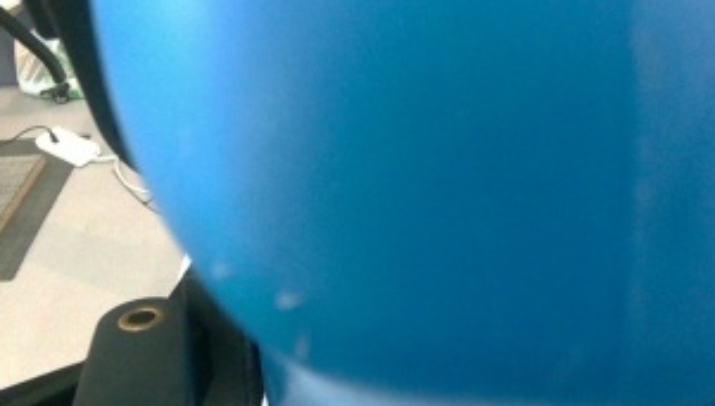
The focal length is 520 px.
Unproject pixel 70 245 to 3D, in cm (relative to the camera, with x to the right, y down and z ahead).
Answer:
(-75.6, 11.2, 135.0)

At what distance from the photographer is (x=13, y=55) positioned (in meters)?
1.83

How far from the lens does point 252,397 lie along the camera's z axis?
0.09 m

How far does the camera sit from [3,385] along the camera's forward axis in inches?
41.83

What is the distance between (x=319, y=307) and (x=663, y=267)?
0.114ft

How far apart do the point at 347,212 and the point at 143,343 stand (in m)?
0.05

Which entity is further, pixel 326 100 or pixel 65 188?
pixel 65 188

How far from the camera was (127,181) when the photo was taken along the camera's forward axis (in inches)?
60.79

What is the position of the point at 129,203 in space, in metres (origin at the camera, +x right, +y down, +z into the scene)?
(-0.652, 0.000, 1.471)

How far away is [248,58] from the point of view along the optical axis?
49 mm

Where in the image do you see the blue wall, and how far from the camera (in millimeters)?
[495,150], 47 millimeters

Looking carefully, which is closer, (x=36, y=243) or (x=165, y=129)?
(x=165, y=129)

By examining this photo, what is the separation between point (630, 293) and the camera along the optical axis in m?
0.05

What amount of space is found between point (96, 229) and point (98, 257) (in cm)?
11.3

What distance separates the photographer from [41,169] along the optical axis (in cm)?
158.5

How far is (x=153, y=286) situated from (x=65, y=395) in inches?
49.84

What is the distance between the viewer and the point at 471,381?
0.06 meters
